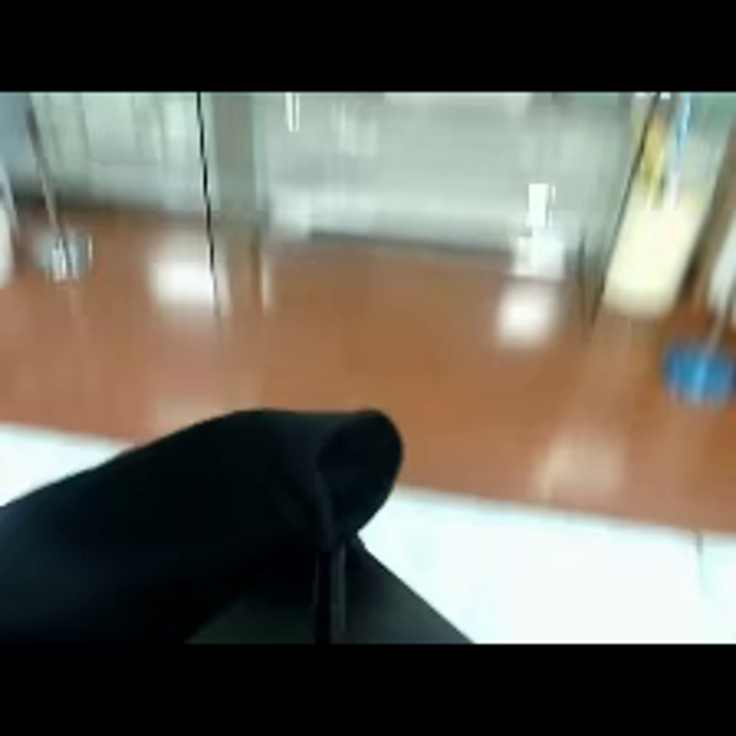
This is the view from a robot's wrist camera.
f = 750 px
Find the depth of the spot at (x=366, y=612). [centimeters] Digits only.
14.6

